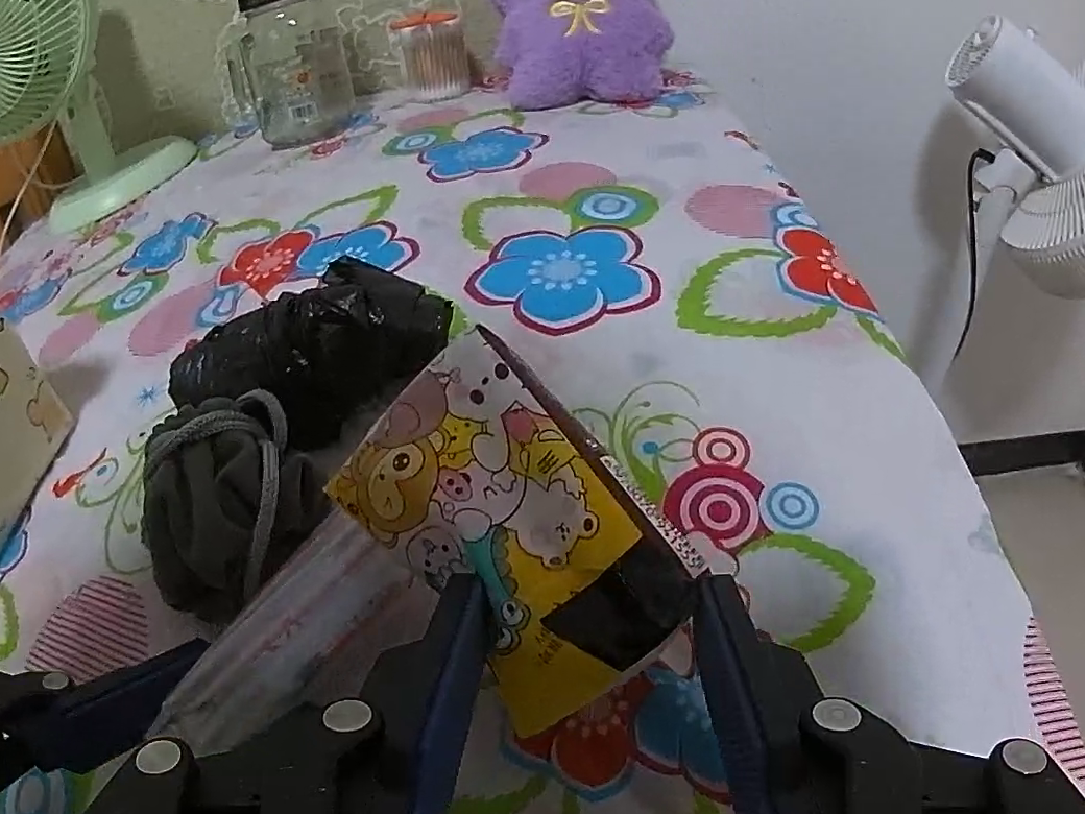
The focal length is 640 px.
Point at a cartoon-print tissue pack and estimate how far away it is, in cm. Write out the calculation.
Position in the image: (476, 472)
Opposite edges: (393, 403), (631, 670)
Span in pixels = sqrt((631 - 393)^2 + (670 - 403)^2) = 358 px
Real span ≈ 7.4 cm
Depth = focal length * real span / span in pixels = 640 * 7.4 / 358 = 13.2 cm
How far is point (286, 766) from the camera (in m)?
0.066
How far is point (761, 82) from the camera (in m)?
0.578
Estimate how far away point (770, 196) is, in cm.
31.9
